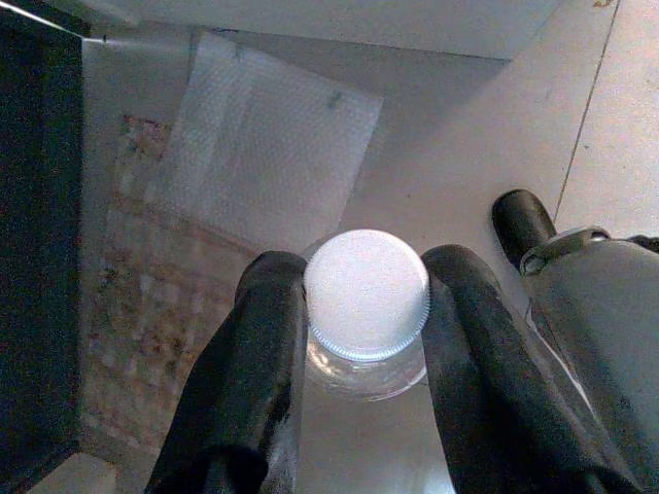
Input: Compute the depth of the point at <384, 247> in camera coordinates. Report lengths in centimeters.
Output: 9.3 centimeters
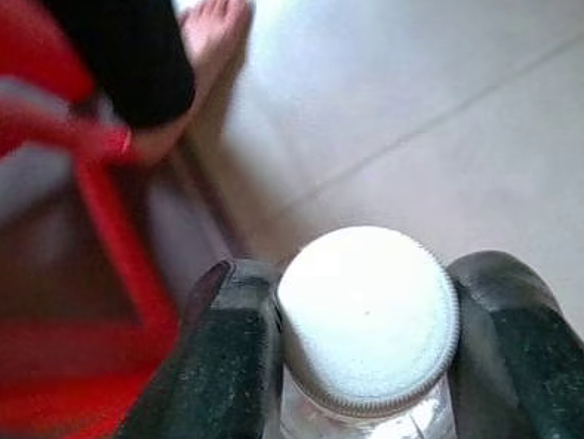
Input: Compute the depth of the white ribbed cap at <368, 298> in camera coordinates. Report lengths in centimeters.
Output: 8.7 centimeters
